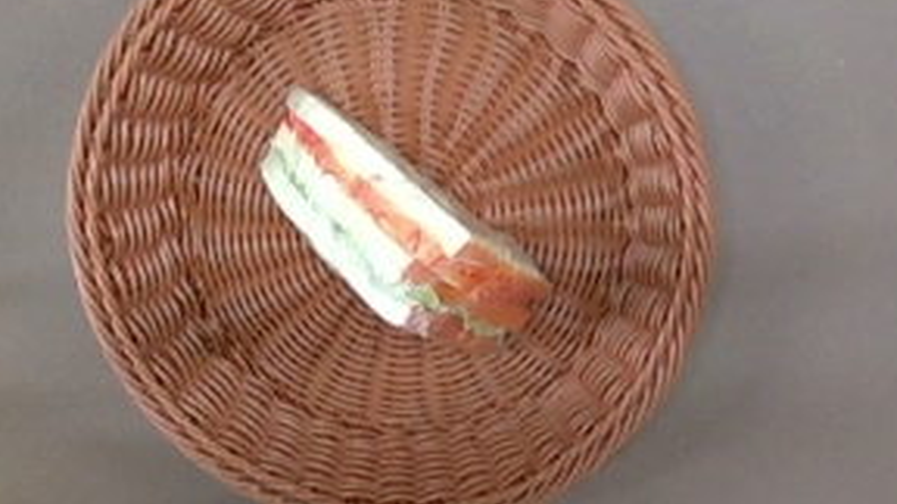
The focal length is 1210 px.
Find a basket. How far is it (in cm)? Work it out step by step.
Position in the image: (172, 334)
Endpoints: (66, 213), (714, 213)
Size in the image = 714 - 66 = 648 px
Physical size: about 29.3 cm
Distance = focal length * physical size / size in the image = 1210 * 29.3 / 648 = 54.7 cm
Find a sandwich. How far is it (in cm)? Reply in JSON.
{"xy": [400, 219], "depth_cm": 49.1}
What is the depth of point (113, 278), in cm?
56.0
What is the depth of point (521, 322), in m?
0.578
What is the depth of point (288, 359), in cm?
60.7
